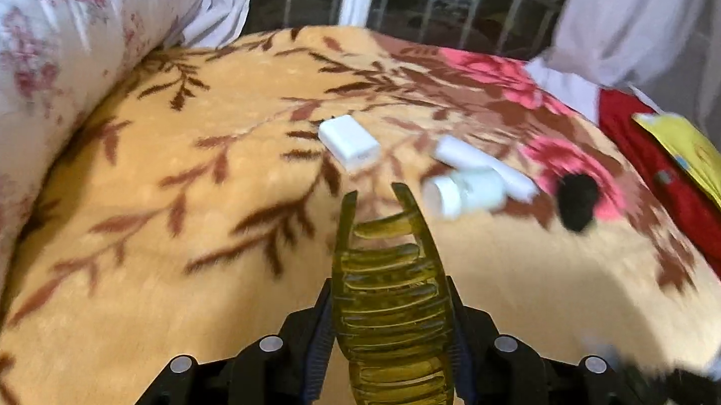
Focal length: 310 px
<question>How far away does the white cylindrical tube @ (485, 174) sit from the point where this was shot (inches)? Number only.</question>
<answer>10.7</answer>
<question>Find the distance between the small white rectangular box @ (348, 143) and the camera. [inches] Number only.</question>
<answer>10.9</answer>
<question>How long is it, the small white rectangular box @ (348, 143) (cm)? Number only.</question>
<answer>6.1</answer>
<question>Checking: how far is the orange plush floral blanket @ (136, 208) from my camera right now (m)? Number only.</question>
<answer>0.187</answer>
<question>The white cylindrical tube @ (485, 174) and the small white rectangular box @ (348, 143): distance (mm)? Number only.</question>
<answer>128</answer>
